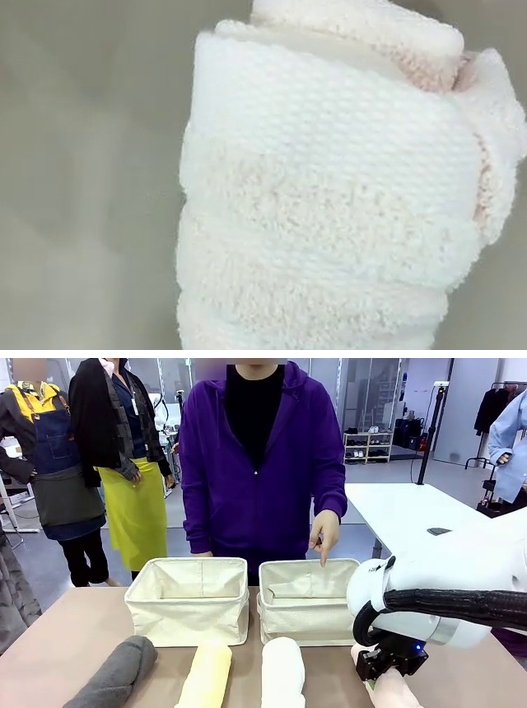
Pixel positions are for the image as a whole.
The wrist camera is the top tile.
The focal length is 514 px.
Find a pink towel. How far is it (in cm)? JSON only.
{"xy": [331, 256], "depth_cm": 8.1}
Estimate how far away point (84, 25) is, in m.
0.146
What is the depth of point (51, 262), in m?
0.173
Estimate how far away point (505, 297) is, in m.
0.163
